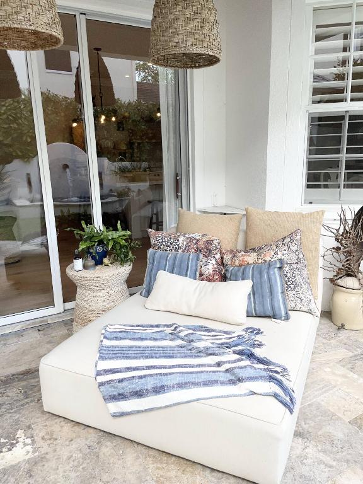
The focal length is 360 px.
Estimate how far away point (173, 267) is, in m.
2.506
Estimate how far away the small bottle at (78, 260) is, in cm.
266.7
